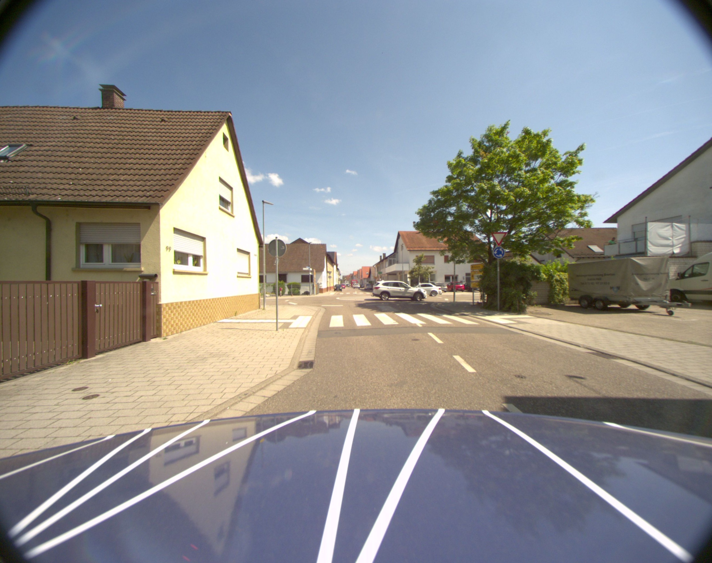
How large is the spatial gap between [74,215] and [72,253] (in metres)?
1.00

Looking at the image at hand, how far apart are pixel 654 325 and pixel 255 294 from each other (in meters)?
16.9

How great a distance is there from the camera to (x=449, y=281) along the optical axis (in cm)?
4063

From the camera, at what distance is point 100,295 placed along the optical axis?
5347 millimetres

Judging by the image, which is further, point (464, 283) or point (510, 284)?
point (464, 283)

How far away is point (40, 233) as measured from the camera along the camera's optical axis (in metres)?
6.68

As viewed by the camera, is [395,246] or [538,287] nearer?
[538,287]

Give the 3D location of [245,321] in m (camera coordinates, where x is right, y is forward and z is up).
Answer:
(-4.85, 10.83, -1.60)

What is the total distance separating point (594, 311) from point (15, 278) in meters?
21.6

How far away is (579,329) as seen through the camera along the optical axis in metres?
8.44

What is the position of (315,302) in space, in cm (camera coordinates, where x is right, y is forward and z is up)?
(-343, 2054, -152)

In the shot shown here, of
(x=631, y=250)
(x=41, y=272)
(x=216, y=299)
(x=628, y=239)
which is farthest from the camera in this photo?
(x=628, y=239)

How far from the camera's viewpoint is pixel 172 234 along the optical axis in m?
7.59

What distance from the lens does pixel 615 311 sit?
12166mm

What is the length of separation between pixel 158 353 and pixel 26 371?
2.01m

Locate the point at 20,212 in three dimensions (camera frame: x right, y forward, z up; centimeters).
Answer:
(-889, 660, 190)

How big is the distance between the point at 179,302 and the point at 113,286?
1.55 m

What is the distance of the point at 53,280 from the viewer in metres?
6.68

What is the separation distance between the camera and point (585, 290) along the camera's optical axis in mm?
12556

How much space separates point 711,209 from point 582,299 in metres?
13.4

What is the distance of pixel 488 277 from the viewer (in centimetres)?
1342

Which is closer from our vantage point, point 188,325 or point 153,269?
point 153,269

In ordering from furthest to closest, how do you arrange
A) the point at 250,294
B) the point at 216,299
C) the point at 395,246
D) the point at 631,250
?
the point at 395,246
the point at 631,250
the point at 250,294
the point at 216,299
